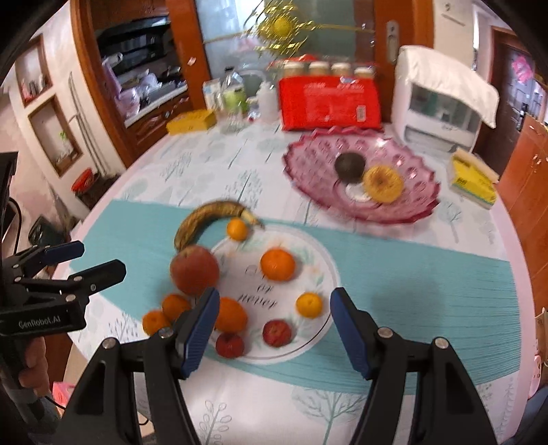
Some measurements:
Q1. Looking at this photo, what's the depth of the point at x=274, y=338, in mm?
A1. 207 millimeters

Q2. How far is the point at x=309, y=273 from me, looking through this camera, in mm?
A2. 277 millimeters

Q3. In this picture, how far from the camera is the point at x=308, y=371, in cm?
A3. 20.0 centimeters

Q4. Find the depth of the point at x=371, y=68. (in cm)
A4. 40.1 centimeters

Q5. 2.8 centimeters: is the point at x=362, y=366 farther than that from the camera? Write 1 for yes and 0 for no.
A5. 1

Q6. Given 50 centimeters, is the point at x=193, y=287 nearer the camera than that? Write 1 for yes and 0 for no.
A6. 1

